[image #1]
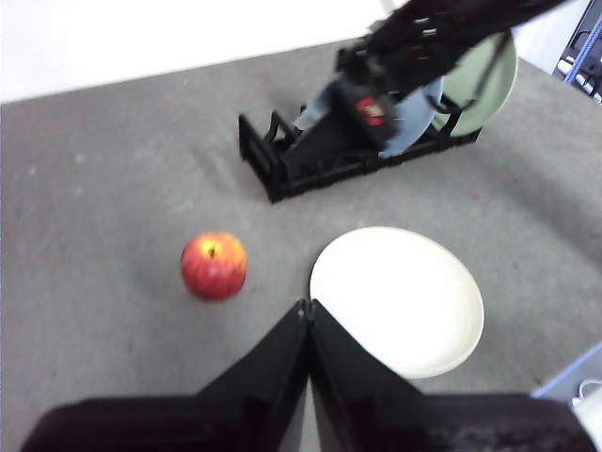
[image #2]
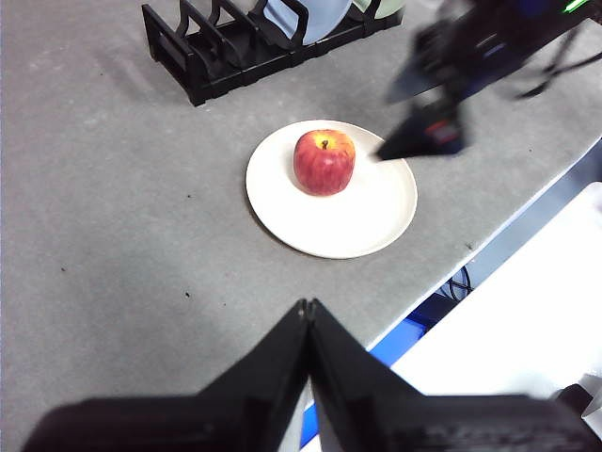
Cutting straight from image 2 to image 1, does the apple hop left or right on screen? Left
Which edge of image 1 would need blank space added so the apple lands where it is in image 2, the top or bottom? Bottom
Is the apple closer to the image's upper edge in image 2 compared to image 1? Yes
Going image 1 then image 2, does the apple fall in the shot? No
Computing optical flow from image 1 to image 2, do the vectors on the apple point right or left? Right
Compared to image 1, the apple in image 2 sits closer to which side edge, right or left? Right
